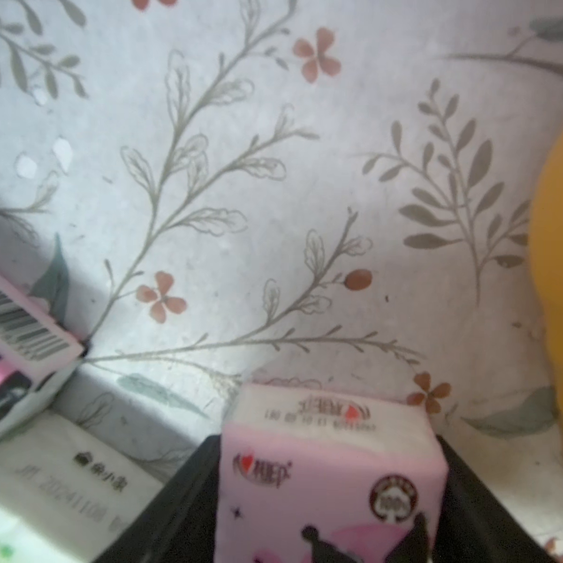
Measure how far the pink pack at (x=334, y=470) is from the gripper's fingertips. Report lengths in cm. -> 2.5 cm in a straight line.
